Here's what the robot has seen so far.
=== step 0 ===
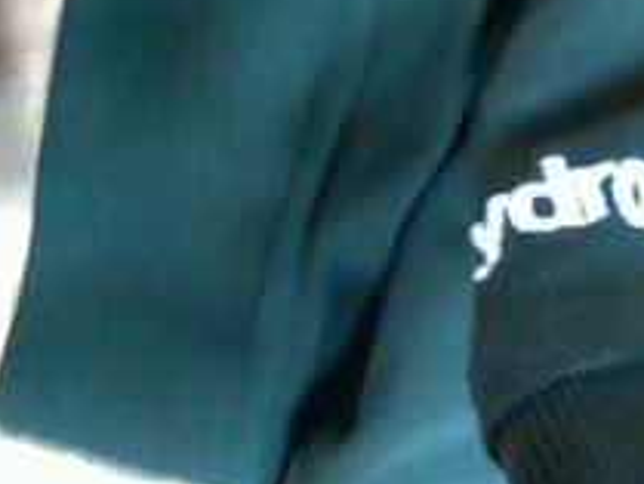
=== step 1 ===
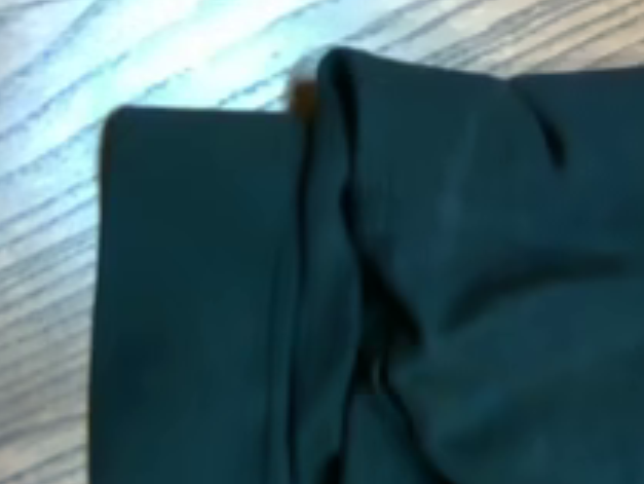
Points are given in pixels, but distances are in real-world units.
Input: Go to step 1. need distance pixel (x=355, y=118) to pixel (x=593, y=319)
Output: about 11.3 centimeters
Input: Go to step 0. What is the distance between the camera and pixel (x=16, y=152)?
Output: about 23.2 centimeters
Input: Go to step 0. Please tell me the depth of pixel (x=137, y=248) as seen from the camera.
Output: about 22.8 centimeters
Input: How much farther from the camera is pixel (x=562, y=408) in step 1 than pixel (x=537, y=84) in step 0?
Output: 15.7 centimeters
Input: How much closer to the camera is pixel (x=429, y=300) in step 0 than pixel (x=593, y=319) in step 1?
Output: 14.3 centimeters
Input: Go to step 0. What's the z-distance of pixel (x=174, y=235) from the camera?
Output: about 22.6 centimeters
